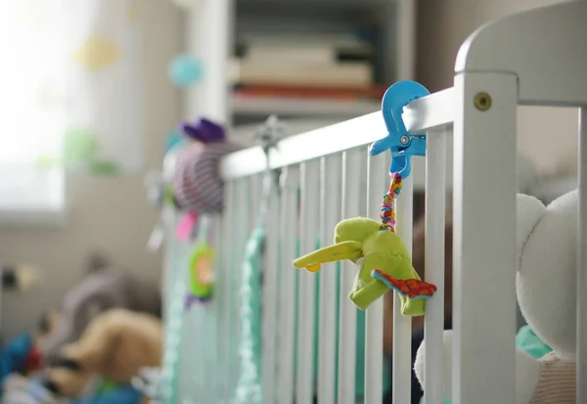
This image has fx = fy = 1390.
bigger in real life the striped fabric toy at (202, 168) or the hanging crib toy at (382, 236):
the hanging crib toy
depth reading for the beaded toy string:
1.46 m
the yellow wall decoration grip opening:
0.12 m
greater longest dimension the beaded toy string vs the blue plastic clip:
the blue plastic clip
est. distance the beaded toy string at (390, 203) to the striped fabric toy at (202, 168):
1.04 m
the yellow wall decoration/the hanging crib toy at (382, 236) closer to camera:
the hanging crib toy
